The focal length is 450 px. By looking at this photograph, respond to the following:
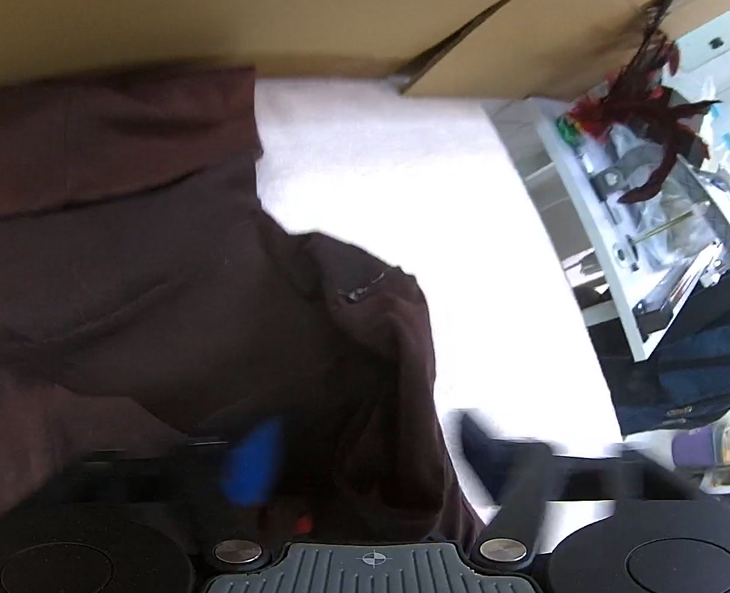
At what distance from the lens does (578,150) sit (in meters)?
0.418

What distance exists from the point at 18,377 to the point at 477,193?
294 mm

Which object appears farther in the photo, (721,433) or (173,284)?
(721,433)

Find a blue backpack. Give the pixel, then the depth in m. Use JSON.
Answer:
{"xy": [714, 337], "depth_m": 0.477}

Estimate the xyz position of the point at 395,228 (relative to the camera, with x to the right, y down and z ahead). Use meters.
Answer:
(0.018, -0.040, 0.260)

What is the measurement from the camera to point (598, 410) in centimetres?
32.1

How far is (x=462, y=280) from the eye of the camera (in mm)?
277

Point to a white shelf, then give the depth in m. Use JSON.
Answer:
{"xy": [582, 192], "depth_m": 0.405}

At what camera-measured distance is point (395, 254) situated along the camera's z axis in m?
0.255

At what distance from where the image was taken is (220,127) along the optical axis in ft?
0.630

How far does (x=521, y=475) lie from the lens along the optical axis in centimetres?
8.3

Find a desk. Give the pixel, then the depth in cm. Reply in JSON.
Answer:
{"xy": [383, 174], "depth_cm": 26.7}

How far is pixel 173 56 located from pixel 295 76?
0.088m

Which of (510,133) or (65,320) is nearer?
(65,320)

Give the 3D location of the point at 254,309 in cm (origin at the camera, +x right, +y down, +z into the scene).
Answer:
(-4.7, 0.5, 18.7)

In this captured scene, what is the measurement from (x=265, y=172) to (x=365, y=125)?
0.083 metres

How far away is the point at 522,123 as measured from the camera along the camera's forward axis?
0.411m

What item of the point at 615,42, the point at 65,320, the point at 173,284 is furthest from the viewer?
the point at 615,42

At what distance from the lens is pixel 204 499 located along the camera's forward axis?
0.075 meters

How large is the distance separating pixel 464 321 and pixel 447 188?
0.092m
